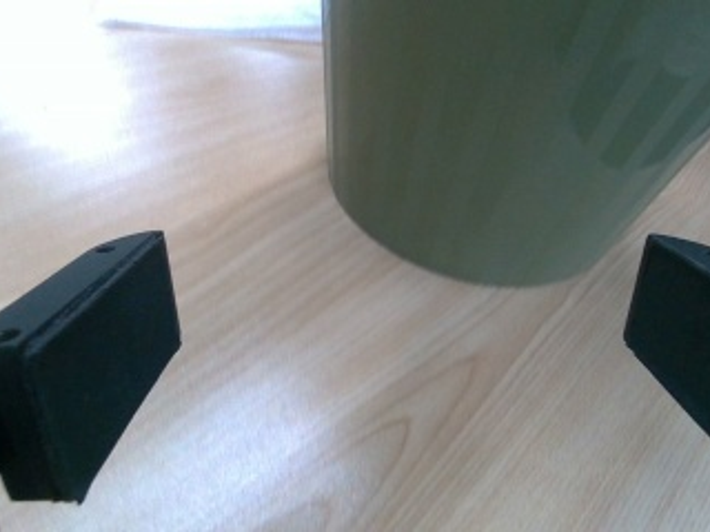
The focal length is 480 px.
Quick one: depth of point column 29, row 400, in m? Approximately 0.061 m.
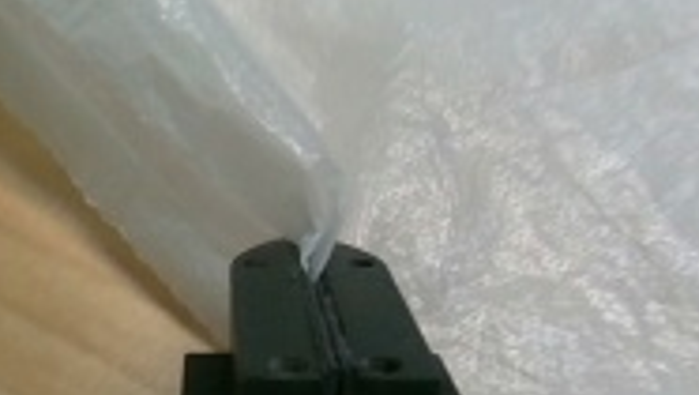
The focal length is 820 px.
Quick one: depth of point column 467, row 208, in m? Approximately 0.132 m.
